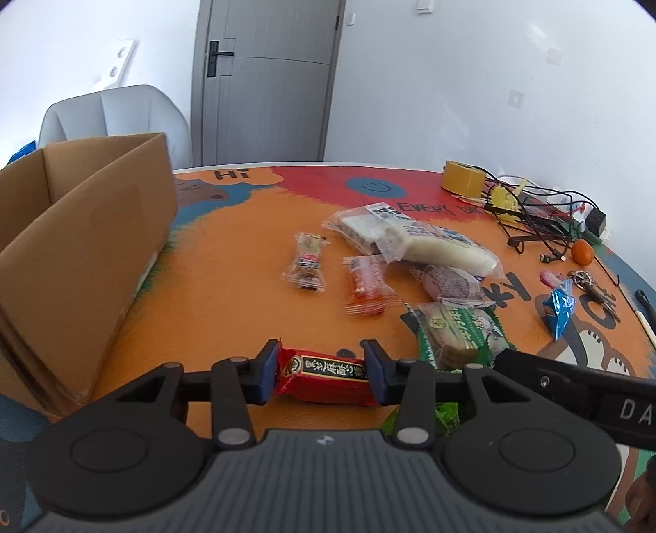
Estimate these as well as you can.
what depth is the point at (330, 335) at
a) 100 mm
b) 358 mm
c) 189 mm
c) 189 mm
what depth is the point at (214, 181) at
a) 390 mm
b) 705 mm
a) 390 mm
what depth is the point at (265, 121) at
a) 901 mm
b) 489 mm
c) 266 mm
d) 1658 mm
d) 1658 mm
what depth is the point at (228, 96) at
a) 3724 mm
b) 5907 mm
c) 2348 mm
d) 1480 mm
d) 1480 mm
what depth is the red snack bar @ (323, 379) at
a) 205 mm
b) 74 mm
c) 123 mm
c) 123 mm
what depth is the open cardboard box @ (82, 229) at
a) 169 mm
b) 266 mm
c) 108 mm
c) 108 mm
